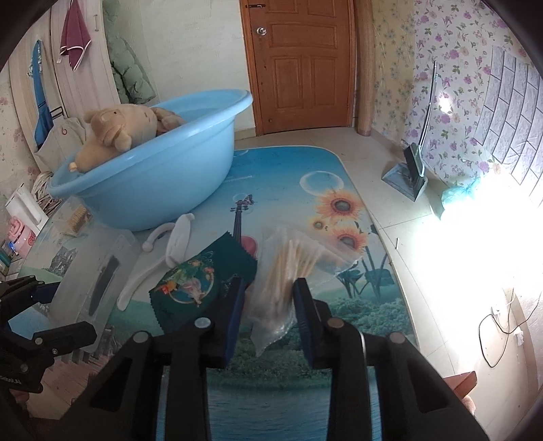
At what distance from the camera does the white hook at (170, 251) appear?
0.158 meters
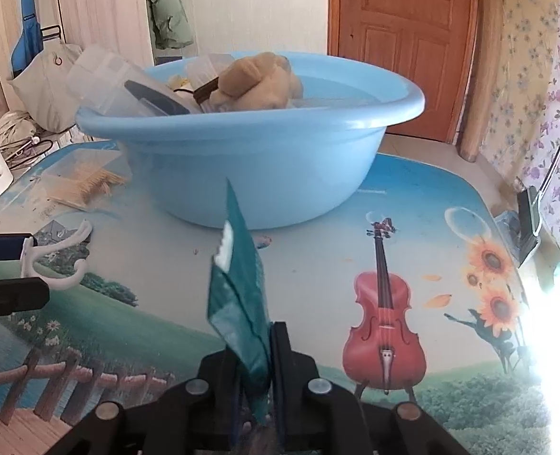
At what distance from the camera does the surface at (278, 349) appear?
0.093 meters
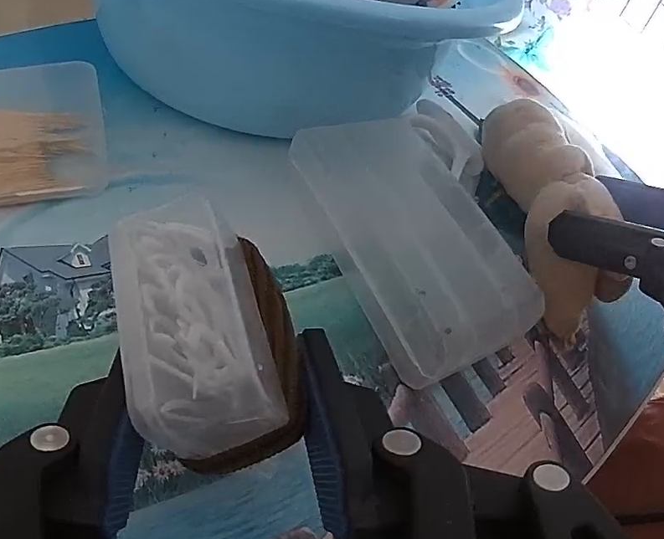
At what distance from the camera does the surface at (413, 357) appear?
0.169 meters
